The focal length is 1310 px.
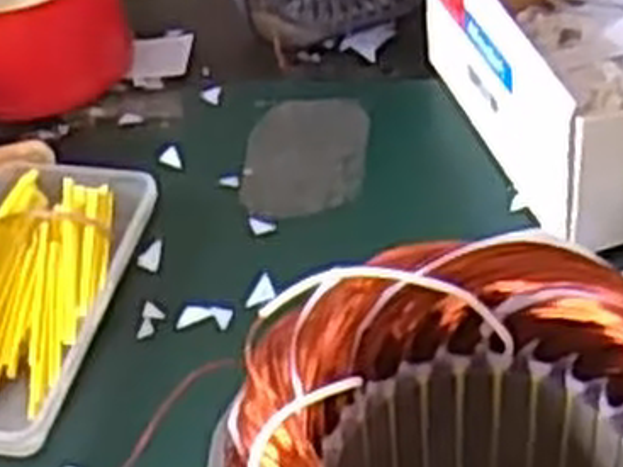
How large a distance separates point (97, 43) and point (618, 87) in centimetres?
27.4

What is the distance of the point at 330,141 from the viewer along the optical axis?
640mm

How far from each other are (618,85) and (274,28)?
18.2 cm

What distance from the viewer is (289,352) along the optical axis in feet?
1.111

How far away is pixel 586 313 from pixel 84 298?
265mm

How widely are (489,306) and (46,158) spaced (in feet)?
1.066

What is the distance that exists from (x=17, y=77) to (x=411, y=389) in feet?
1.211

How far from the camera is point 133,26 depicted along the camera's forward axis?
2.446ft

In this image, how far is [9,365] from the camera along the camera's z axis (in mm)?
542

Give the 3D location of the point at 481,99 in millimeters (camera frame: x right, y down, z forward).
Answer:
(80, -63, 609)

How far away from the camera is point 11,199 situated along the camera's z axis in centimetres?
60.1

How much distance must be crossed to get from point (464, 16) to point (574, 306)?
27.4 cm

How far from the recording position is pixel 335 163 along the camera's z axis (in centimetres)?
62.9

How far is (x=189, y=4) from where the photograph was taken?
75.5 centimetres

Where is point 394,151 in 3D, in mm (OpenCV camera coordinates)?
(41, -40, 632)

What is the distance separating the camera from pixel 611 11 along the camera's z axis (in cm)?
64.1

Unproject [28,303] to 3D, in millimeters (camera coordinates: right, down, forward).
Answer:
(-119, 29, 558)

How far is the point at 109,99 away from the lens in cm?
68.9
